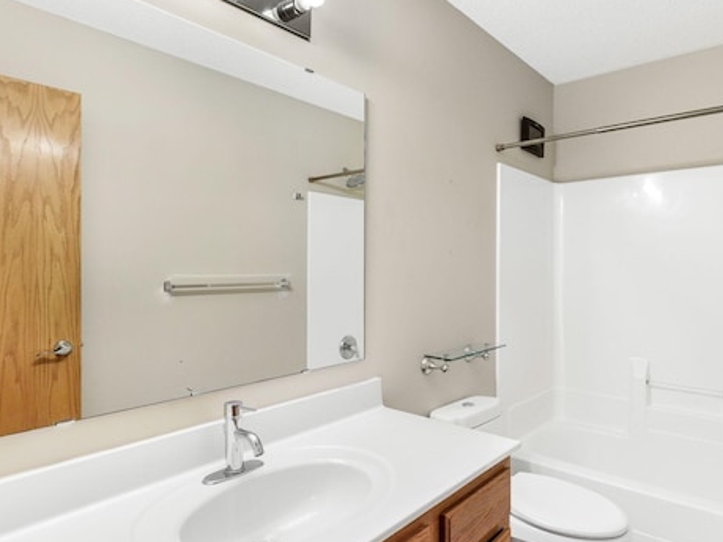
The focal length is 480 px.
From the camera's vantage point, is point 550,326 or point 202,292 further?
point 550,326

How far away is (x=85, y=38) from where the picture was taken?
1097 mm

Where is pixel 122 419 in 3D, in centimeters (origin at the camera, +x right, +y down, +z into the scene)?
(-53, 33, 114)

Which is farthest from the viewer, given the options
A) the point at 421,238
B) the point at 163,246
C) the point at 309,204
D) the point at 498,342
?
the point at 498,342

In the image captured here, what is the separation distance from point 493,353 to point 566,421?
0.87 meters

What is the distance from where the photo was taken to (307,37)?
1.48 metres

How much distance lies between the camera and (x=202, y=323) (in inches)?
50.3

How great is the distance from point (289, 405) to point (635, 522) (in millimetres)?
1607

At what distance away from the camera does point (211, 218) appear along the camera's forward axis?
130 cm

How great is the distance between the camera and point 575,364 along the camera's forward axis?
275cm

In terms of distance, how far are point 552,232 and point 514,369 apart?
0.93 meters

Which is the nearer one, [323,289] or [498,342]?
[323,289]

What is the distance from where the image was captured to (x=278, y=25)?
142cm

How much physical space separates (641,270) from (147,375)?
8.15 ft

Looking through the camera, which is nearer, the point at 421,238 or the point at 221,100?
the point at 221,100

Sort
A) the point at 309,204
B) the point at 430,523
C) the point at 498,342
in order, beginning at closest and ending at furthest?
the point at 430,523
the point at 309,204
the point at 498,342

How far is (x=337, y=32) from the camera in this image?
159 cm

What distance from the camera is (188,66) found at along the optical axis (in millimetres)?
1259

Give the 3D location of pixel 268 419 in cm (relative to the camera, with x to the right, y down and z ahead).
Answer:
(-25, 41, 136)

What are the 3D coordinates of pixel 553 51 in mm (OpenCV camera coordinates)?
(1021, -1163, 2415)

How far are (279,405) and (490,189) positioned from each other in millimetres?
1463

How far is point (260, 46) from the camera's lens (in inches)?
55.1

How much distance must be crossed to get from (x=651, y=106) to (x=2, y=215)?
9.38 ft
